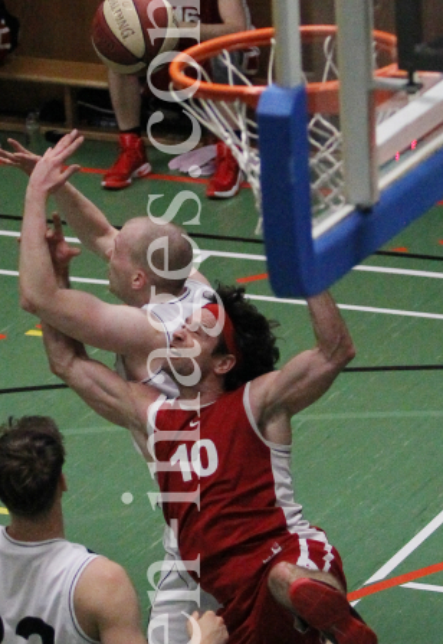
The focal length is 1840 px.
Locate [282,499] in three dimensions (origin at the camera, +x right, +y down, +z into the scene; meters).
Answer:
(0.20, 0.57, 5.88)

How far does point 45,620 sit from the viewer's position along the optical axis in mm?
4714

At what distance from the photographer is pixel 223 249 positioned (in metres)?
11.6

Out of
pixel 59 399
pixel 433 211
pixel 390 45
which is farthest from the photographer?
pixel 433 211

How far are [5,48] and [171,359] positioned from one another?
7.97 metres

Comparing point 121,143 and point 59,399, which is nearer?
point 59,399

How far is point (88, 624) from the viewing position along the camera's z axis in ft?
15.4

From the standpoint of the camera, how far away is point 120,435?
30.4 ft

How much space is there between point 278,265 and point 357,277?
22.7ft

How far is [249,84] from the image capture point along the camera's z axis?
5.92 metres

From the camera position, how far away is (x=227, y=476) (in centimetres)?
584

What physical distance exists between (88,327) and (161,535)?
245 centimetres

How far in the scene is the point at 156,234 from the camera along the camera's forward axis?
6.31 metres

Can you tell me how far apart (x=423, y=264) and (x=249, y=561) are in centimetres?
581

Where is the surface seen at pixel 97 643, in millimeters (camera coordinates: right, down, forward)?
(-322, 831, 4724)

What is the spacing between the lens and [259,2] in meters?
13.4

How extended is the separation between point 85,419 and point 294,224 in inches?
207

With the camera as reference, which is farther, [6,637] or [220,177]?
[220,177]

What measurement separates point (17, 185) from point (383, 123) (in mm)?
8498

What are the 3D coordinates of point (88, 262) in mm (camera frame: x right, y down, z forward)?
(-830, -368, 11462)

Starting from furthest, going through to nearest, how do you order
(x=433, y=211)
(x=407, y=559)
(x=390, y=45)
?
(x=433, y=211), (x=407, y=559), (x=390, y=45)

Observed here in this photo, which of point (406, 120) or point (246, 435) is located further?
point (246, 435)

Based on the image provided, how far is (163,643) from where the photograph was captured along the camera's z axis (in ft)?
19.8
